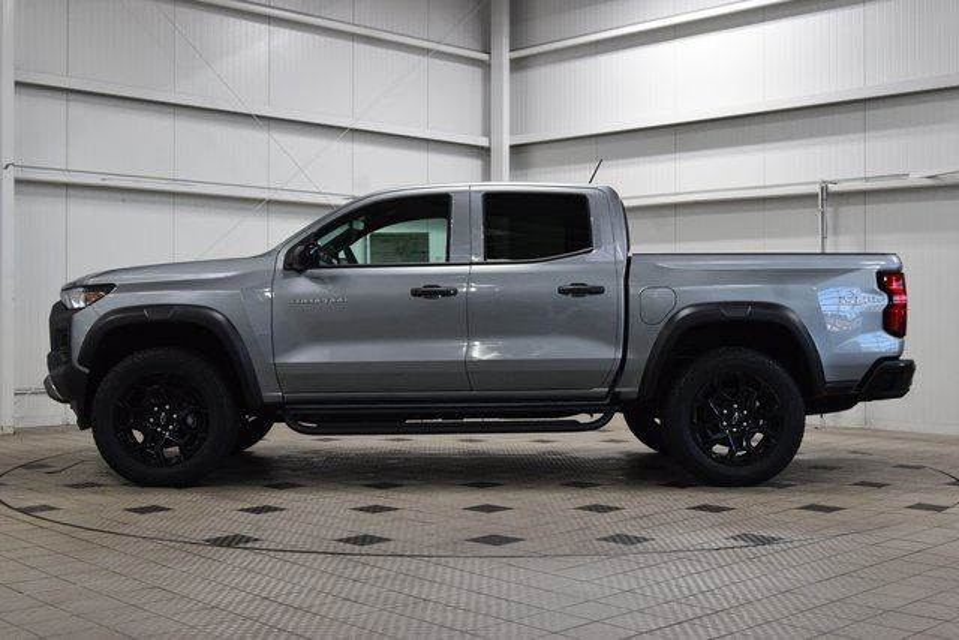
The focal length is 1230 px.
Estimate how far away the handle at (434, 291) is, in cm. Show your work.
Endpoints: (410, 291), (458, 291)
Actual size ~ 28.2 cm
Size in the image = 458 - 410 = 48 px
Depth = focal length * actual size / size in the image = 1230 * 28.2 / 48 = 722.6 cm
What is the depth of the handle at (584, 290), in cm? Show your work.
Endpoints: (557, 290), (605, 290)
Actual size ~ 27.7 cm
Size in the image = 605 - 557 = 48 px
Depth = focal length * actual size / size in the image = 1230 * 27.7 / 48 = 709.8 cm
